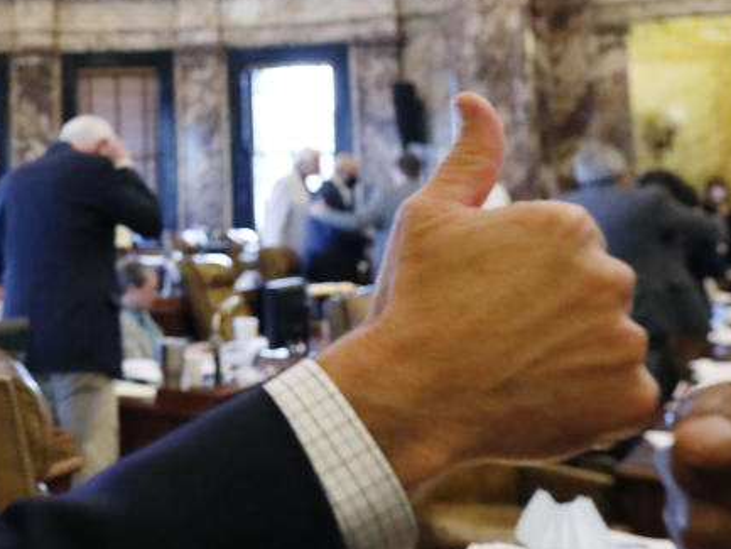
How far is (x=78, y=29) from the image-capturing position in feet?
40.4

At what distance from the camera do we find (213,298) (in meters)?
5.71

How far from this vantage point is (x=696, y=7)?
10.9m

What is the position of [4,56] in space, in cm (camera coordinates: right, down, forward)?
(-468, -283, 1216)

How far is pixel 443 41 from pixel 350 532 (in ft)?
38.5

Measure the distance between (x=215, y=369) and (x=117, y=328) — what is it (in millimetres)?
554

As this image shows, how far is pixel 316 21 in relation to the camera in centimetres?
1224

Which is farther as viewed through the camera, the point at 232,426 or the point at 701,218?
the point at 701,218

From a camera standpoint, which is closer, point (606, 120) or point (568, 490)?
point (568, 490)

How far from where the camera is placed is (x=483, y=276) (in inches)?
26.5

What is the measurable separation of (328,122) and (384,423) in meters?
12.1

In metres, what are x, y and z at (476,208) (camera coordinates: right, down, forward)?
(0.08, -0.05, 0.74)

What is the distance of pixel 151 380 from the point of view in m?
4.43

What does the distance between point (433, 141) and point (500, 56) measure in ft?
6.84

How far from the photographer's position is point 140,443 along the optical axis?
392cm

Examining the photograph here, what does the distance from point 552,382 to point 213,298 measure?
5143 millimetres

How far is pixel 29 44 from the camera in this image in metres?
12.1

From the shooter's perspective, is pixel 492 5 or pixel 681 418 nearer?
pixel 681 418

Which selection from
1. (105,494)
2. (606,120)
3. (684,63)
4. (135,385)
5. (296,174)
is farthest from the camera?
(684,63)

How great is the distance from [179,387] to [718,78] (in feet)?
42.7

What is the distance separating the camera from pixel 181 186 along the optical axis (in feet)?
40.5

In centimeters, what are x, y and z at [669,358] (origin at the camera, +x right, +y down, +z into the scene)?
(116, 33, 395)

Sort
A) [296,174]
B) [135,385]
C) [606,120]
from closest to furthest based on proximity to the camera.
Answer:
1. [135,385]
2. [296,174]
3. [606,120]
